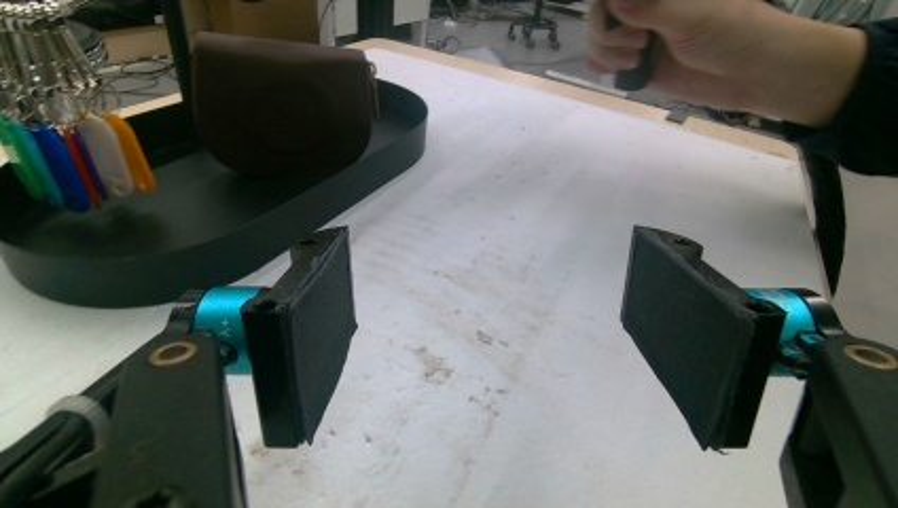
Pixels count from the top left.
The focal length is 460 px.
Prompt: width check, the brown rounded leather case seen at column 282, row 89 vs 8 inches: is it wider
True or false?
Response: False

